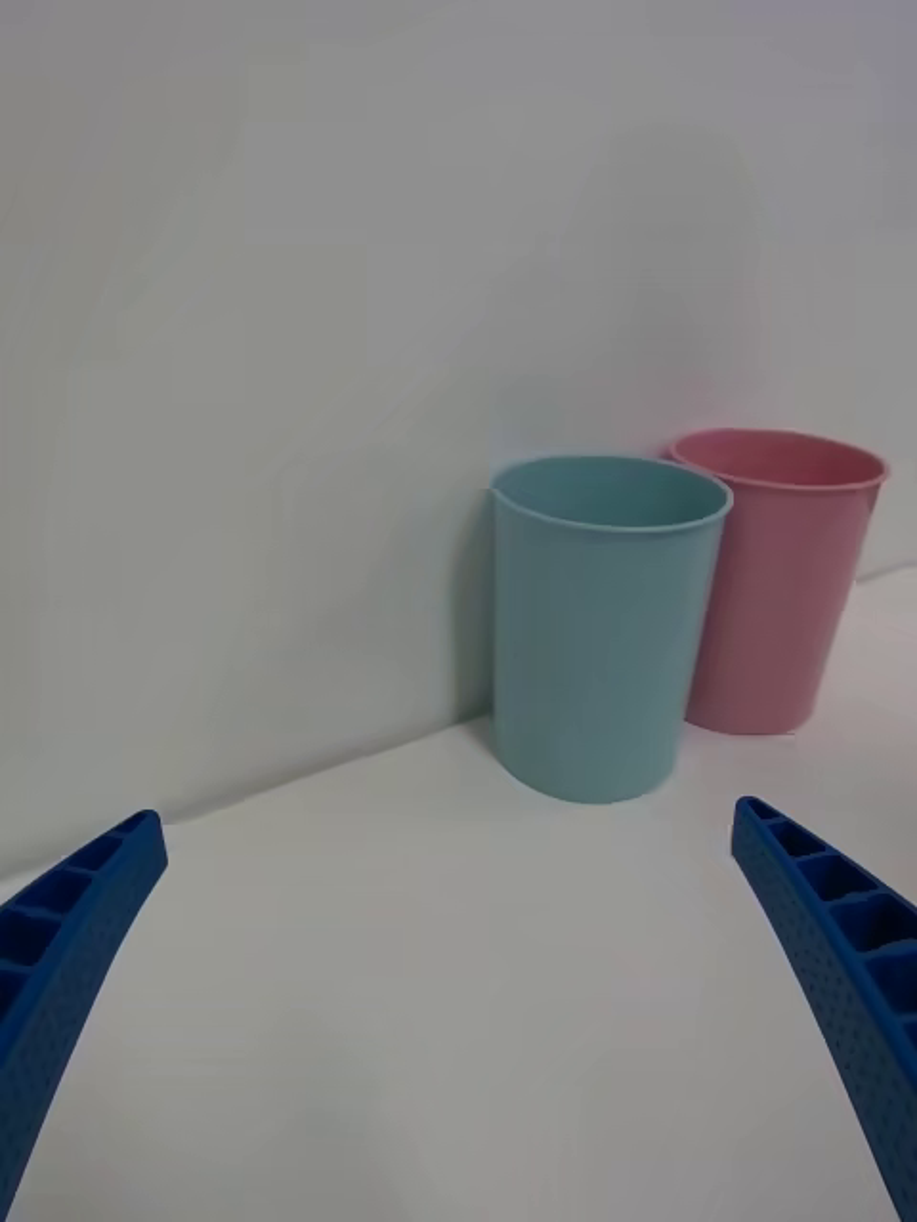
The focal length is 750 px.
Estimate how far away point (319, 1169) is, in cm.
34.2
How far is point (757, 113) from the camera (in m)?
0.559
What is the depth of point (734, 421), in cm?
67.6
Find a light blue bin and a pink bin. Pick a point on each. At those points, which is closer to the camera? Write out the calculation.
Light blue bin: at (600, 596), depth ≈ 47.7 cm
Pink bin: at (791, 545), depth ≈ 54.8 cm
Depths: 47.7 < 54.8
Closer: light blue bin
